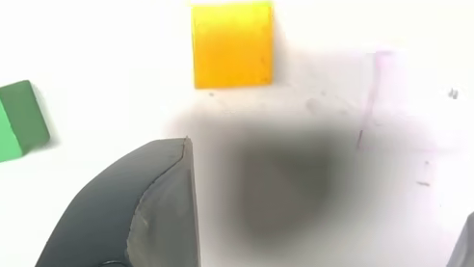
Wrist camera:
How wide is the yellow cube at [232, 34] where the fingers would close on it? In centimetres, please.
I'd say 3.8 cm.

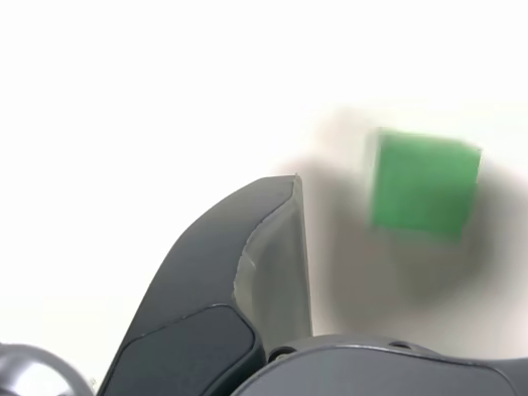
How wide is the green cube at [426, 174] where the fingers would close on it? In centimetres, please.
I'd say 4.1 cm.

